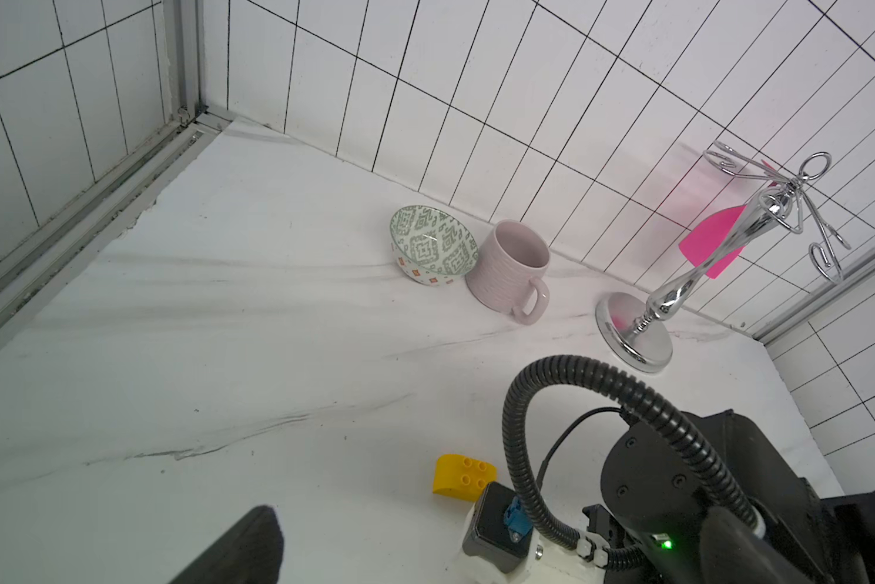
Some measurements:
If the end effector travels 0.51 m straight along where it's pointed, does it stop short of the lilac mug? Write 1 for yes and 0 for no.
0
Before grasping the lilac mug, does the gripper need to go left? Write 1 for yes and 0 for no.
0
